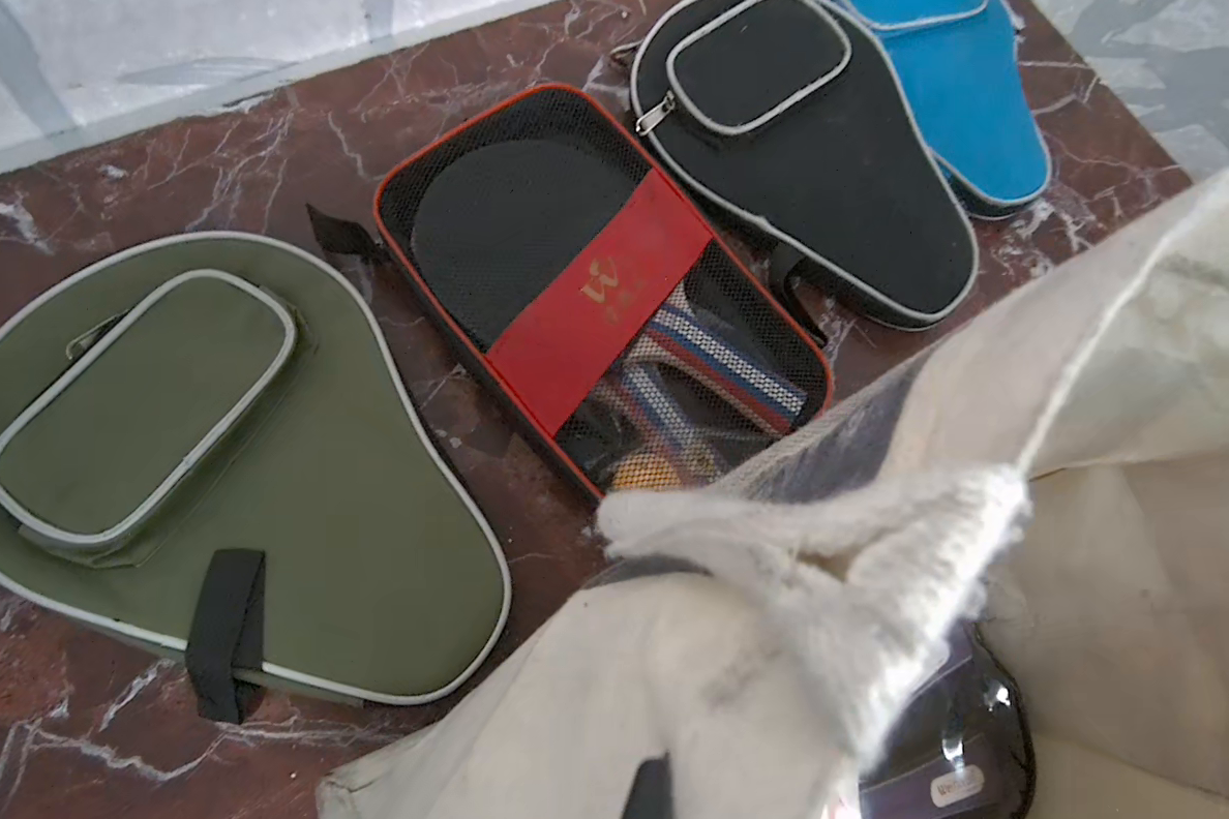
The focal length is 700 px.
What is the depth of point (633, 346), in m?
0.410
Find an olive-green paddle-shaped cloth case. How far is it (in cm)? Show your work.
Pixel: (189, 474)
Edge pixels: (78, 272), (310, 691)
Size in pixels = sqrt((310 - 78)**2 + (691 - 272)**2) = 479 px
True size ~ 24.3 cm
Depth = focal length * true size / size in pixels = 700 * 24.3 / 479 = 35.5 cm
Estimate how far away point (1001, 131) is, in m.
0.550
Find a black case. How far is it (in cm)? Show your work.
Pixel: (762, 86)
Edge pixels: (683, 1), (951, 309)
Size in pixels = sqrt((951 - 683)**2 + (309 - 1)**2) = 408 px
True size ~ 28.6 cm
Depth = focal length * true size / size in pixels = 700 * 28.6 / 408 = 49.1 cm
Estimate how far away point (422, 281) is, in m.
0.395
